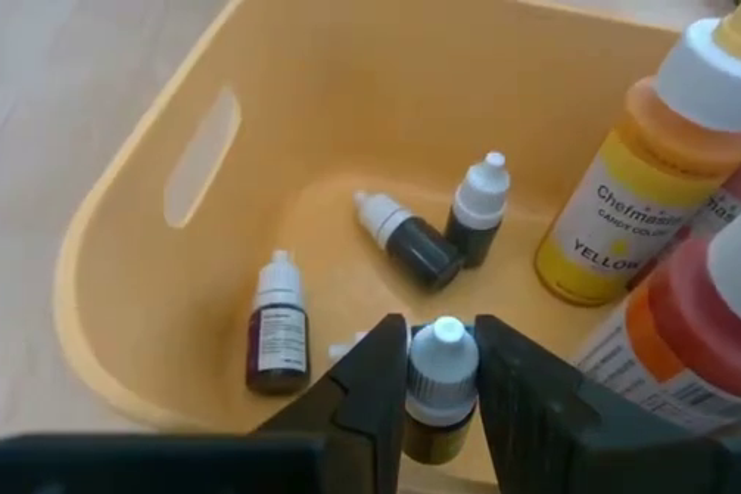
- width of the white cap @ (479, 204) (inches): 0.6
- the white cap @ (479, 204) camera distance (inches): 6.2
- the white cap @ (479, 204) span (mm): 25
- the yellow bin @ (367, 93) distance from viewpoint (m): 0.176
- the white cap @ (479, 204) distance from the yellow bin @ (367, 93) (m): 0.060
